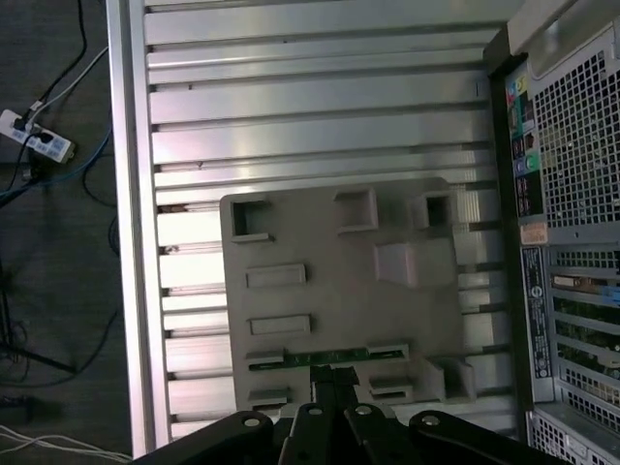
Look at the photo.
Q: Please report the distance between the lens and the grey tray @ (329,276). (in millimeters) A rough figure will do.
A: 357 millimeters
Q: camera to the power strip @ (34,140) distance pls
(in millimeters) A rough figure will do.
A: 1165 millimeters
Q: Range to the spot at (161,258)? (in millimeters) A rough figure will do.
A: 365 millimeters
Q: Would you say the spot at (515,165) lies more than 140 millimeters from where the camera is? Reply YES or NO.
A: YES
Q: Depth estimate for the spot at (250,349), please. (in millimeters) A rough figure will do.
A: 352 millimeters
